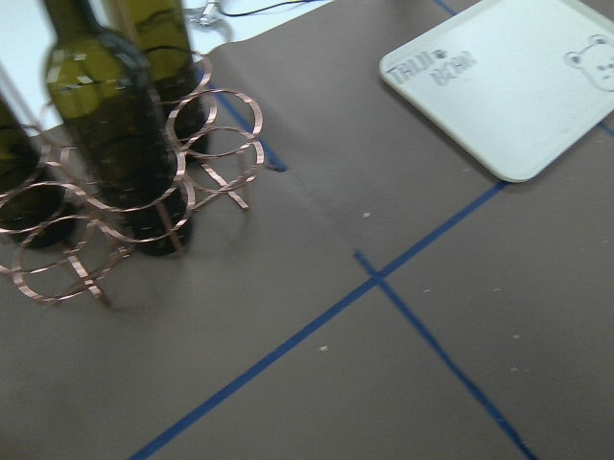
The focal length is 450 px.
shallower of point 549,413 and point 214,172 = Point 549,413.
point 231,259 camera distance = 19.0 inches.
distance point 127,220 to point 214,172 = 5.3 inches.
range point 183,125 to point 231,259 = 6.5 inches.
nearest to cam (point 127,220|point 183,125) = Point 127,220.
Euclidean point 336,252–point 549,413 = 10.3 inches.
